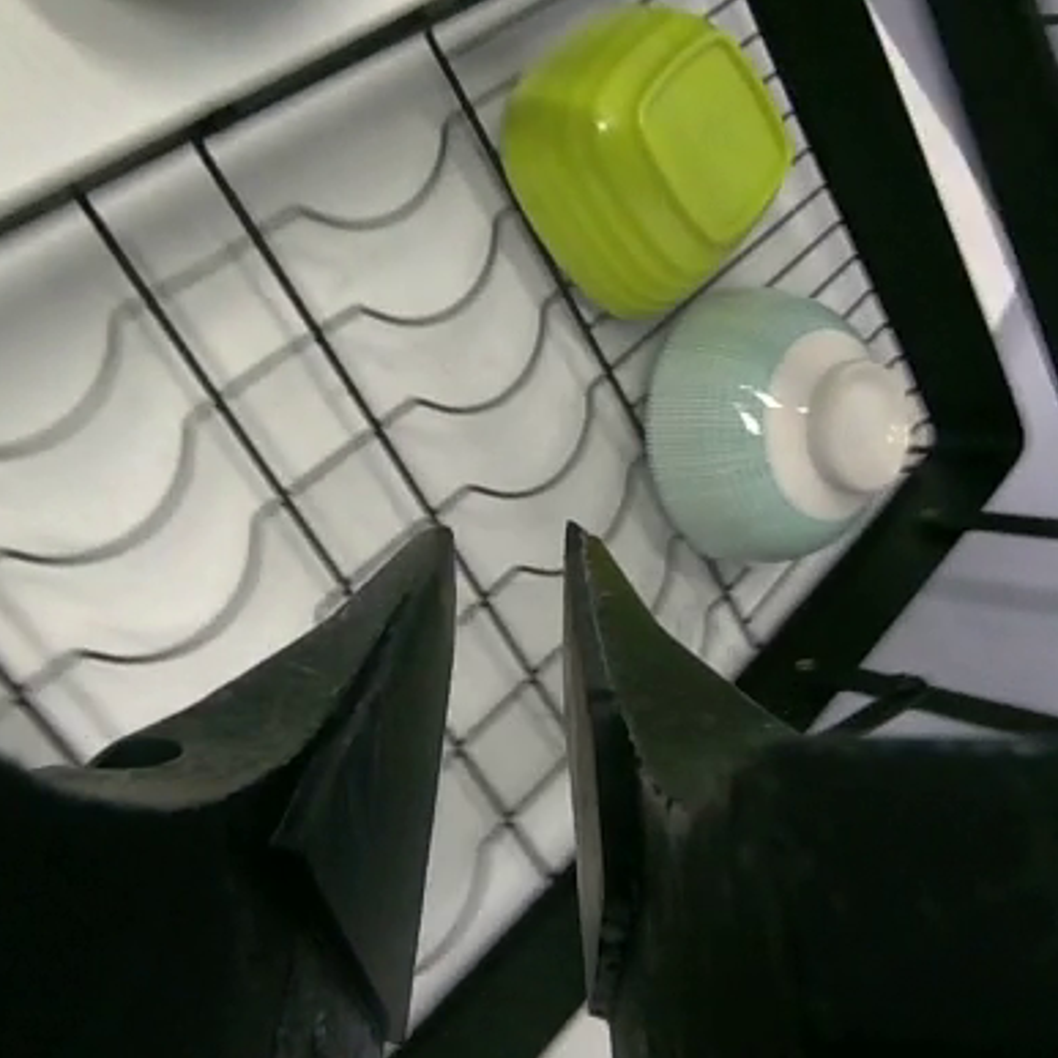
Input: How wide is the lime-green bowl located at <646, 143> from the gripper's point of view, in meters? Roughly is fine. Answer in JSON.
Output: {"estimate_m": 0.09}
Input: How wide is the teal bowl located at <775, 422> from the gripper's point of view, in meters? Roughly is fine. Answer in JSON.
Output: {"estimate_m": 0.10}
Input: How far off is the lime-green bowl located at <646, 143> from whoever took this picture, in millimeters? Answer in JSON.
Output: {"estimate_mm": 345}
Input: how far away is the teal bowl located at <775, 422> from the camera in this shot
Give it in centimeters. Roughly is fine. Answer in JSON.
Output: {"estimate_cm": 38}
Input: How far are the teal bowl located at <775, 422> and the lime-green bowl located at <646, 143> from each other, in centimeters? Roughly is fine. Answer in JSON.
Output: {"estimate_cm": 11}
